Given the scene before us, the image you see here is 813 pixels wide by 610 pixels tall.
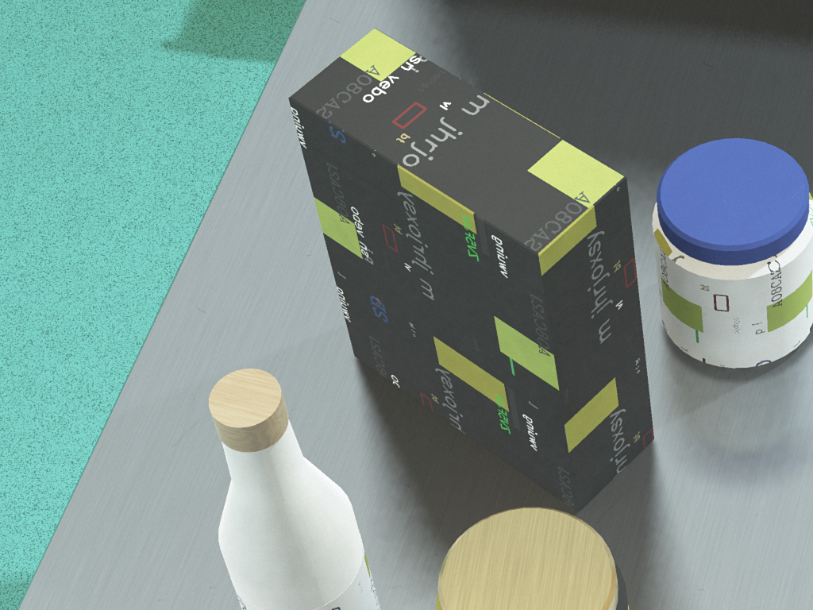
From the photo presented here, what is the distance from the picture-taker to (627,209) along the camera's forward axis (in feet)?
3.521

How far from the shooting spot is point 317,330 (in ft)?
4.221

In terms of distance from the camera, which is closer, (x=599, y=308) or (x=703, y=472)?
(x=599, y=308)

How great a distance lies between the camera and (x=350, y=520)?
1.031 m

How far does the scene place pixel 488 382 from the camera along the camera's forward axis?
116.3 cm

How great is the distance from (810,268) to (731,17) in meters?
0.250

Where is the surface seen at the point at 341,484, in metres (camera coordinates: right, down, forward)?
(-0.033, 0.092, 1.219)

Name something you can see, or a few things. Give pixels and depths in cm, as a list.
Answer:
- box [480,264]: 108.5 cm
- bottle [283,509]: 99.9 cm

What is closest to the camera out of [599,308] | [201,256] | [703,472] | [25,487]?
[599,308]

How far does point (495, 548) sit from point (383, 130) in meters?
0.200

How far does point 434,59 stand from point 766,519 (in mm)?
379

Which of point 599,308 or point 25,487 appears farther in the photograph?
point 25,487

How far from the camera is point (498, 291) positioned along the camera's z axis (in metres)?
1.090

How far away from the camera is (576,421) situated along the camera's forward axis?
3.733ft

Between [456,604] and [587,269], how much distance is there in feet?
0.535

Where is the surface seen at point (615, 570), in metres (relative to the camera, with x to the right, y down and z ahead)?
(0.090, 0.115, 1.030)

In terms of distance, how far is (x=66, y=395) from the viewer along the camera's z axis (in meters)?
2.370

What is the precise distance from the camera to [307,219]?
4.394ft
